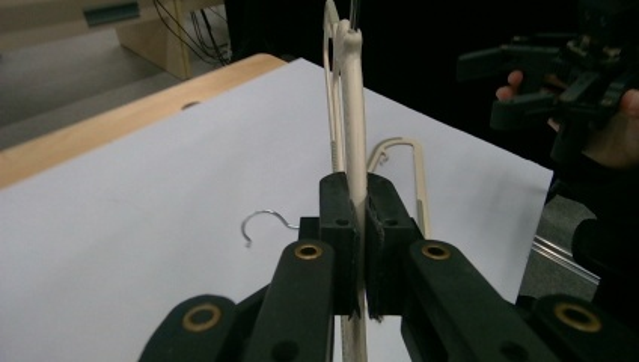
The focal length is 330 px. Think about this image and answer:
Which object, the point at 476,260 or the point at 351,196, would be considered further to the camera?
the point at 476,260

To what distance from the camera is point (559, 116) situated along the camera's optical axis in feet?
0.789

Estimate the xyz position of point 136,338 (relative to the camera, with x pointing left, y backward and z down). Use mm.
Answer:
(150, -265, 129)

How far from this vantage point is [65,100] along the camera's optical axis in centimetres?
143.1

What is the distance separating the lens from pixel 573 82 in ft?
0.856

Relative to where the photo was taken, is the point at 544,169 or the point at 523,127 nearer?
the point at 523,127

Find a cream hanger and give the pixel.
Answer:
[351, 113]

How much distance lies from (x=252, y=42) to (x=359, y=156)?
154.1 cm

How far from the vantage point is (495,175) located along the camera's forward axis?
471 millimetres

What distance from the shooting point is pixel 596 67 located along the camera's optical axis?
252 mm

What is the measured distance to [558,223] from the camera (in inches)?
48.36

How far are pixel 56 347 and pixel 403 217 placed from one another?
309 mm

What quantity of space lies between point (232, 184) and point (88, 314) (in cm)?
18.8

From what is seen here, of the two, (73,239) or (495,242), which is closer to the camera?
(73,239)

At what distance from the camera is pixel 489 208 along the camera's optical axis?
1.382ft

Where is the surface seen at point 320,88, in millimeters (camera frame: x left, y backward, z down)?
(-1, -590, -167)

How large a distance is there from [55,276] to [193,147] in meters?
0.208

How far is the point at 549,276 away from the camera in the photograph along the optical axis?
104.7cm
